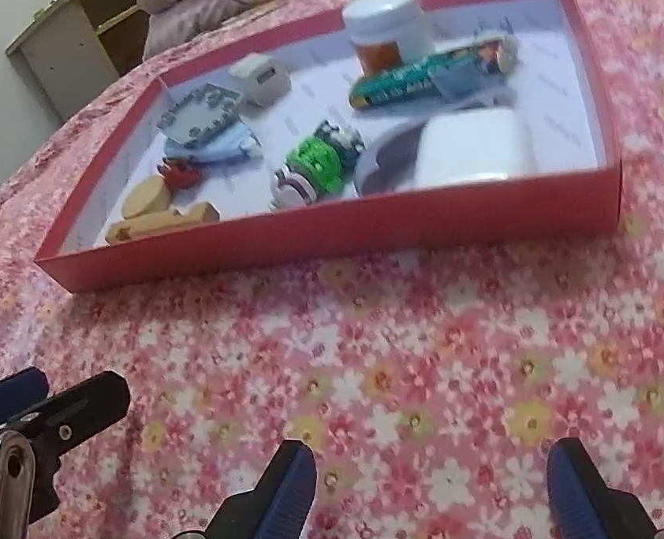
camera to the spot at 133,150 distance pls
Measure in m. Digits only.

0.31

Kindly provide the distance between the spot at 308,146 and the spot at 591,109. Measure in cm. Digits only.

12

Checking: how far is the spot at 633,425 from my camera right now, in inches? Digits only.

4

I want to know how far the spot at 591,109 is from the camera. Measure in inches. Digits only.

7

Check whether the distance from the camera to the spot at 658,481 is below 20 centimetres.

Yes.

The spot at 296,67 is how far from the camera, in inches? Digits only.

12

